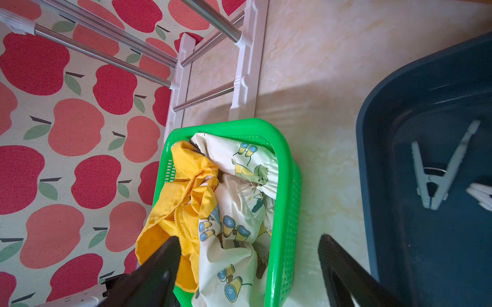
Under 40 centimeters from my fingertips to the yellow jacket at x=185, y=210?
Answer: Yes
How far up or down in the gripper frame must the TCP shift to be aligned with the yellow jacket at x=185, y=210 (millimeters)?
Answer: 111 millimeters down
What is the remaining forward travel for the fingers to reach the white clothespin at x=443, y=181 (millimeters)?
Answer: 62 millimeters
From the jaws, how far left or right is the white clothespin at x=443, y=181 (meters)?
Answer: 0.172 meters right
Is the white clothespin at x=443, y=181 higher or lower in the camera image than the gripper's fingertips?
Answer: Higher
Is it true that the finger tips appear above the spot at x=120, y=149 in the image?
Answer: No
